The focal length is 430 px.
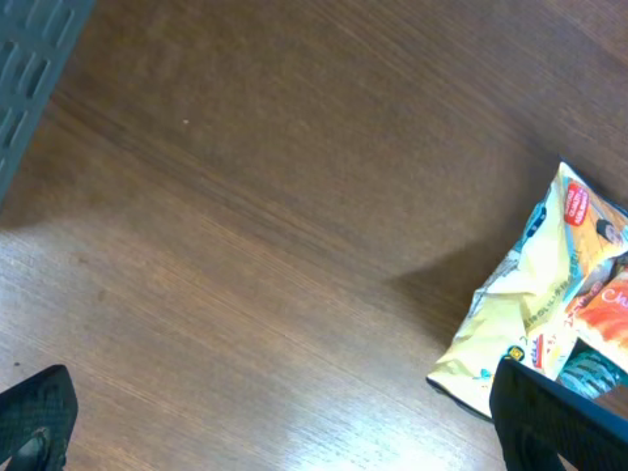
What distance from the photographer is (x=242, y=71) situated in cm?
32.7

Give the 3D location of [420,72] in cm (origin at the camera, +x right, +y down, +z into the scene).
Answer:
(8.4, -12.9, 34.3)

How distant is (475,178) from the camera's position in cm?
35.8

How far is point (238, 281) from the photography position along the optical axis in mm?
347

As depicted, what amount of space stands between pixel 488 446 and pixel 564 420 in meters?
0.374

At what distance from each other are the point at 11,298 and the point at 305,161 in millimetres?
264

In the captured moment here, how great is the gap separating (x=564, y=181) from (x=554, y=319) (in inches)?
4.33

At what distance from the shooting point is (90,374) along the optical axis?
343mm

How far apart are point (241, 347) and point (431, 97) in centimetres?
25.7

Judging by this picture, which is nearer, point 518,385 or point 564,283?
point 518,385

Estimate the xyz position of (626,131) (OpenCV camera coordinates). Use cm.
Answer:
(25.9, -8.6, 36.8)

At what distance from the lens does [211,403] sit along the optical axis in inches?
14.09

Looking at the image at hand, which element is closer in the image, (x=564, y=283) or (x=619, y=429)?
(x=619, y=429)

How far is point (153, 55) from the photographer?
12.51 inches

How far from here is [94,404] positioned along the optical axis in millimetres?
347

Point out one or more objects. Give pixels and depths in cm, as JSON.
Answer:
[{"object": "yellow snack bag", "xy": [554, 301], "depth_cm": 32.8}]

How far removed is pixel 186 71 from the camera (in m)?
0.322
